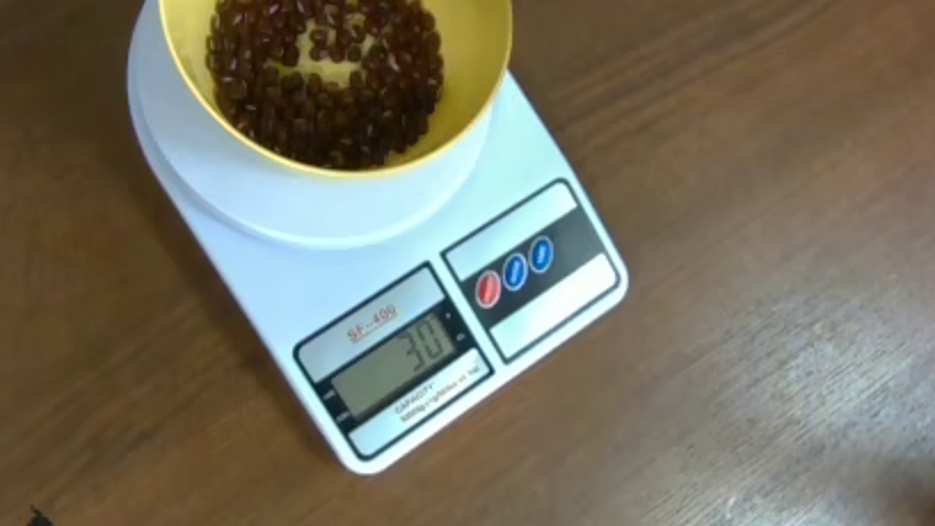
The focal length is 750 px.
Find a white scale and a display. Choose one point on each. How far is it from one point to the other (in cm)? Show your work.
White scale: pixel (412, 300), depth ≈ 30.9 cm
Display: pixel (417, 348), depth ≈ 31.1 cm
Offset in the image plane ≈ 2.0 cm
Depth offset = 31.1 - 30.9 = 0.2 cm
Straight-line distance = √(offset in the image plane² + depth offset²) = √(2.0² + 0.2²) = 2.0 cm
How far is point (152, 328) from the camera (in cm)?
30.6
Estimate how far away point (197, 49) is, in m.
0.27
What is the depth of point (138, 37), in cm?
28.6
